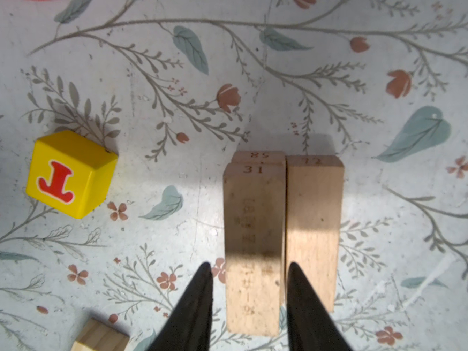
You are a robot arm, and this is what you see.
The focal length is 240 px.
> Is 1.9 centimetres more than the distance from the fingertips to the numbered plank at x=253, y=183?
nope
> Compute the lateral displacement of the yellow block at x=72, y=167 from the center of the fingertips. (in centimetres) Round it. Reply in plain English.
Maybe 8 centimetres left.
> Which vertical adjustment, up or down in the camera picture, aims the jaws straight at the yellow block at x=72, y=167? Reply in plain English.
Move the hand up.
